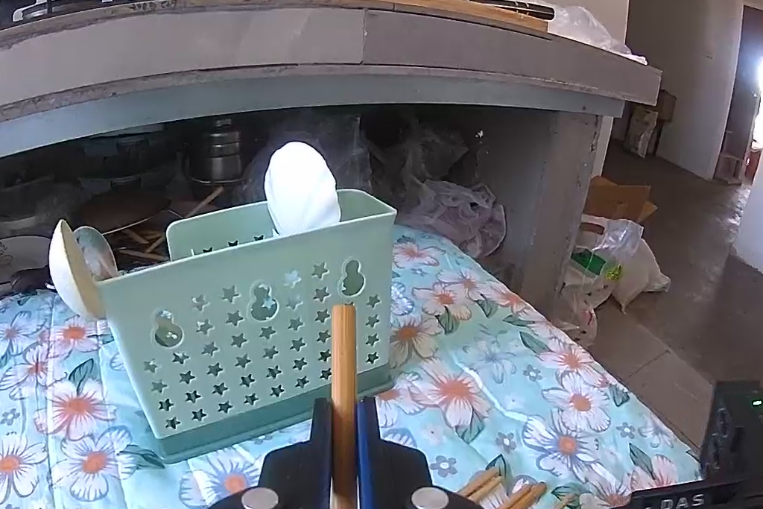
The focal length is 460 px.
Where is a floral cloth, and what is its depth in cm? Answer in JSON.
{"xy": [42, 459], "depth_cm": 25.7}
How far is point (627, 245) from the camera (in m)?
0.86
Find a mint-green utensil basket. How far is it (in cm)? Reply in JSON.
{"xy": [220, 332], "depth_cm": 26.1}
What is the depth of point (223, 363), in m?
0.27
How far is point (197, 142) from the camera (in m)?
0.83
